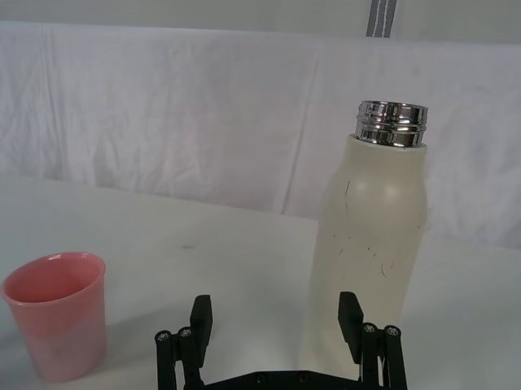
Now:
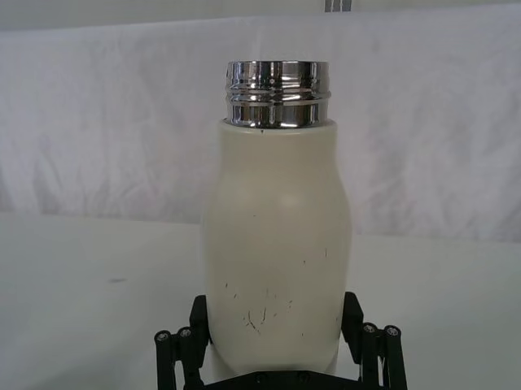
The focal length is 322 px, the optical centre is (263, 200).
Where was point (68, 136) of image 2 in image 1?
[132, 120]
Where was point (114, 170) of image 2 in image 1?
[169, 154]
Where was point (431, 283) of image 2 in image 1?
[447, 272]
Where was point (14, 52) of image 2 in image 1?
[95, 44]
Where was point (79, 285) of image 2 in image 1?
[157, 248]
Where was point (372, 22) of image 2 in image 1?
[415, 50]
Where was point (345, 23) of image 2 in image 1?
[392, 48]
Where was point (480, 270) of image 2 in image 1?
[487, 266]
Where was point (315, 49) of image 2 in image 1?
[363, 68]
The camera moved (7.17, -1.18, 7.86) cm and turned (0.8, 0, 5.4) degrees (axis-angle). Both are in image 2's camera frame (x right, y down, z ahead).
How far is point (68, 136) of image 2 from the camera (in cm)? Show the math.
Match in image 1: (132, 120)
Lens distortion: small
Corrected for the turn = (132, 120) rotated by (-0.8, 0, -5.4) degrees = (126, 137)
Parallax in x = 126 - 68 = 58 px
Pixels from centre = 126 - 263 = -137 px
Depth = (focal length * move right - pixels from centre * move ahead) / parallax = (322 * 7.17 - (-137) * 7.86) / 58 = (2308.74 - (-1076.82)) / 58 = 3385.56 / 58 = 58.4 cm
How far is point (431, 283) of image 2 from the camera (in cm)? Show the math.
Match in image 1: (447, 272)
Lens distortion: small
Corrected for the turn = (447, 272) rotated by (-0.8, 0, -5.4) degrees = (454, 259)
Parallax in y = 259 - 283 = -24 px
Pixels from centre = 259 - 200 = 59 px
Depth = (focal length * move down - pixels from centre * move ahead) / parallax = (322 * (-1.18) - 59 * 7.86) / (-24) = (-379.96 - 463.74) / (-24) = -843.7 / (-24) = 35.2 cm
